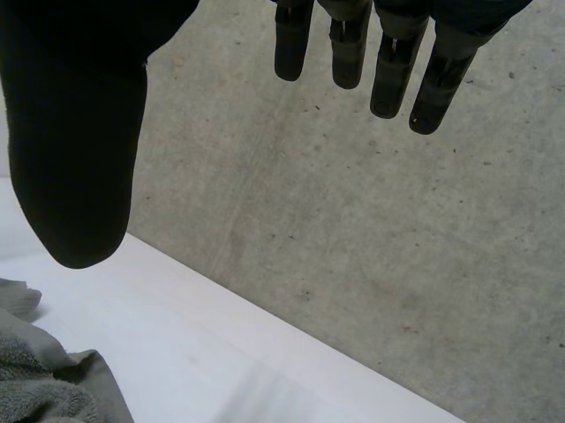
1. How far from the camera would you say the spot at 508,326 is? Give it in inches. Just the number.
24
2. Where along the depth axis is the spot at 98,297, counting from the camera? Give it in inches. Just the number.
21
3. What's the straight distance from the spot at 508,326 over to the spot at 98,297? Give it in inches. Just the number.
27
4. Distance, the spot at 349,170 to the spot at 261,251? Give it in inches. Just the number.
10
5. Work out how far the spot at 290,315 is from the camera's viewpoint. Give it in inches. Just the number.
29
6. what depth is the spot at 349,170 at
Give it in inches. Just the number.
26
